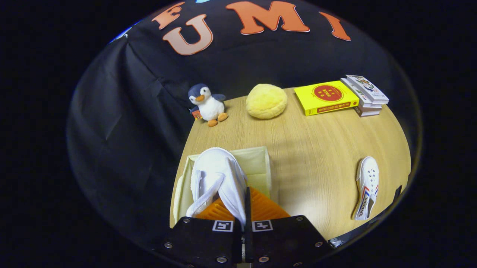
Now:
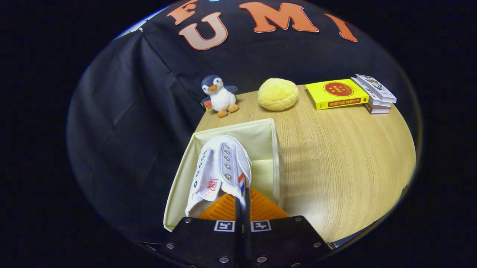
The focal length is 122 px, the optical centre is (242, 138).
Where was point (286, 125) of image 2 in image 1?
[276, 134]
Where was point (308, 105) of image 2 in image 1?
[297, 110]
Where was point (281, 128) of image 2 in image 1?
[270, 137]
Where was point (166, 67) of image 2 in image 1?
[152, 75]
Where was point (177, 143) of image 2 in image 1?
[170, 153]
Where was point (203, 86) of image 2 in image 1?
[190, 97]
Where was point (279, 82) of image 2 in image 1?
[268, 89]
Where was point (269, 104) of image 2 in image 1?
[258, 114]
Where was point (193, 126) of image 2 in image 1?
[184, 134]
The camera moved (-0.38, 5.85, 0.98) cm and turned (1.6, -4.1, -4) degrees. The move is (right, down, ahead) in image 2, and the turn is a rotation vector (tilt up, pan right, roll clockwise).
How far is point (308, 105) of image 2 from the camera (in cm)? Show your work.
In image 1: (297, 110)
Lens distortion: too large to triangulate
Depth ≈ 43.5 cm
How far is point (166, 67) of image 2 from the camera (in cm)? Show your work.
In image 1: (152, 75)
Lens distortion: too large to triangulate
Depth ≈ 64.0 cm
